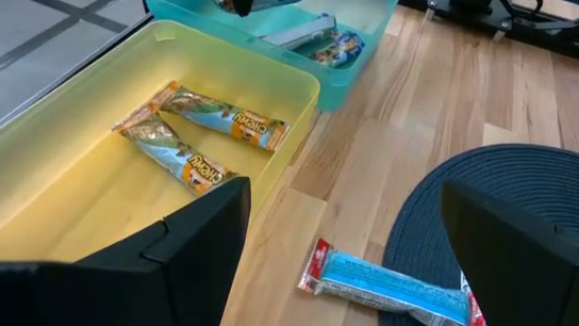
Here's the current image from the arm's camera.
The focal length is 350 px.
Based on the image, should the gripper go left or right to retreat from the yellow plastic tray at (43, 198)?
Right.

From the viewpoint of the camera, is the tan-wrapped bars at (218, 115) to the right or left of the yellow plastic tray at (43, 198)?
Right.

Horizontal direction for moving the yellow plastic tray at (43, 198) to the blue-wrapped bar at (389, 282)? (left/right)
Right.

If someone slid the yellow plastic tray at (43, 198) over to the tan-wrapped bars at (218, 115), would it travel up or down in the frame?
Up.

